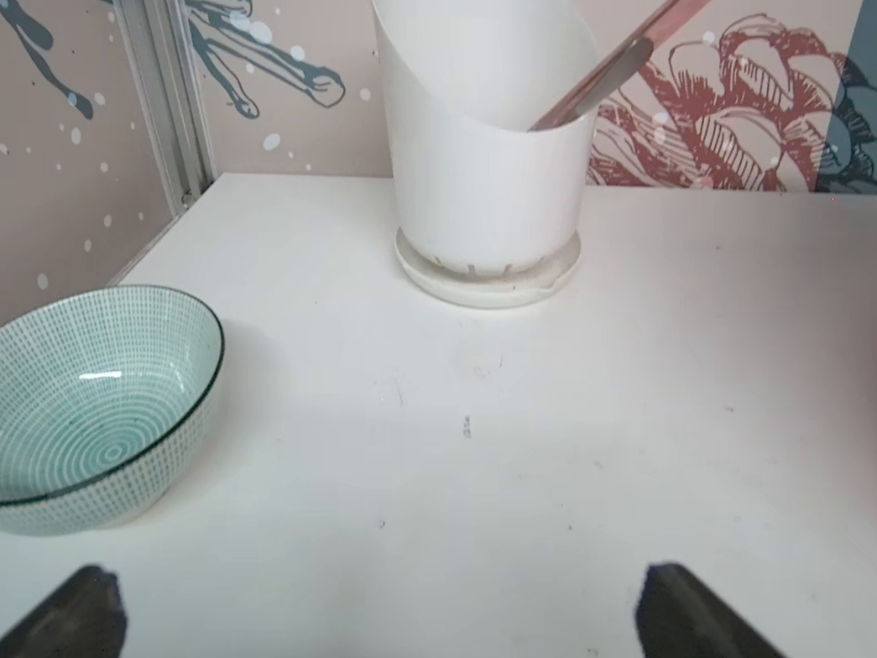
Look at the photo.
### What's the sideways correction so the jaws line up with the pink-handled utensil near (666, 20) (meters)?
right: 0.127 meters

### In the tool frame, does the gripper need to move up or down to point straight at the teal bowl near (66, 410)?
down

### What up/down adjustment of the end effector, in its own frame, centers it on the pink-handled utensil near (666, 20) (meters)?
up: 0.066 meters

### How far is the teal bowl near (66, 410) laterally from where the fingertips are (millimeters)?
left: 143 millimeters

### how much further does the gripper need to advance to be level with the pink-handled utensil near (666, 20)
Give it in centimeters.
about 21.0 centimeters

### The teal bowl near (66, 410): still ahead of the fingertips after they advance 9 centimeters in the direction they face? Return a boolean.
true

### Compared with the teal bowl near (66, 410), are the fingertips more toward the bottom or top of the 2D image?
bottom

